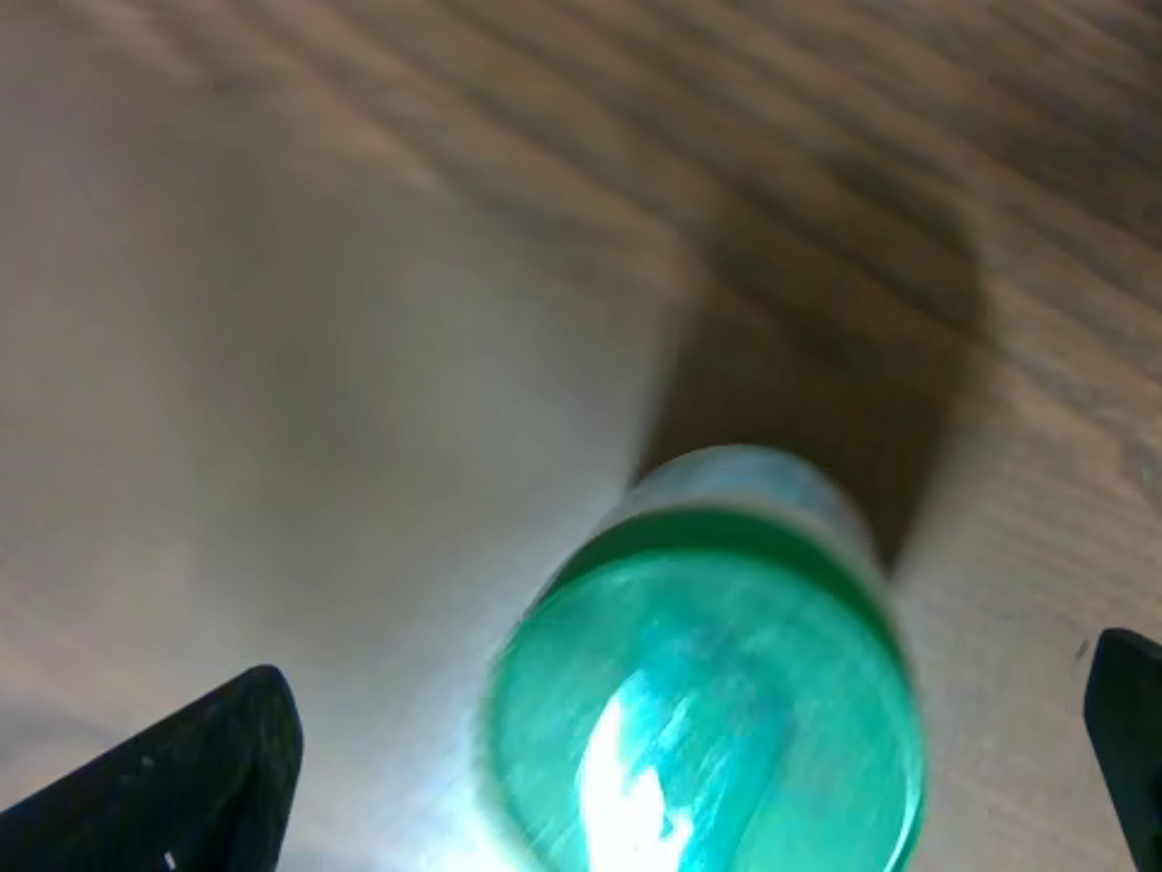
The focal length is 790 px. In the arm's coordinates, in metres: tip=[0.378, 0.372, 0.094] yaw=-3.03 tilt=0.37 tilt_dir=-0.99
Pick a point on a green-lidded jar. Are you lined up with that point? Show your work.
Green-lidded jar: at (703, 737)
Spot straight below the gripper: (689, 668)
Gap right in the image ≈ 0.002 m
Gap up in the image ≈ -0.010 m
Image right, in the arm's axes = (cos(yaw), sin(yaw)) = (cos(-3.03), sin(-3.03)) = (-0.994, -0.111)
Image up, in the arm's axes = (-sin(yaw), cos(yaw)) = (0.111, -0.994)
Move = gap right × image right + gap up × image up = 0.002 × (-0.994, -0.111) + (-0.010) × (0.111, -0.994) = (-0.003, 0.010) m
Target = tip + move = (0.378, 0.372) + (-0.003, 0.010) = (0.375, 0.382) m
Distance to move = √((-0.003)² + 0.010²) = 0.010 m
Lined up (within 0.02 m)? 0.010 < 0.02, so yes
